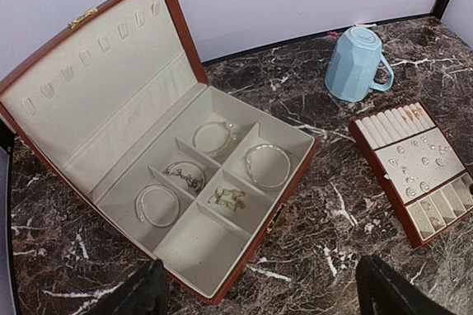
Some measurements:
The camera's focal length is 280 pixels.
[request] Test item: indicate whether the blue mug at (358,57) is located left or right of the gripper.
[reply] right
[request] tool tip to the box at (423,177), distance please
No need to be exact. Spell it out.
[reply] thirty-six centimetres
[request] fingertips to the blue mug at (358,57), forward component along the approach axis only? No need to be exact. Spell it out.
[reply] thirty-five centimetres
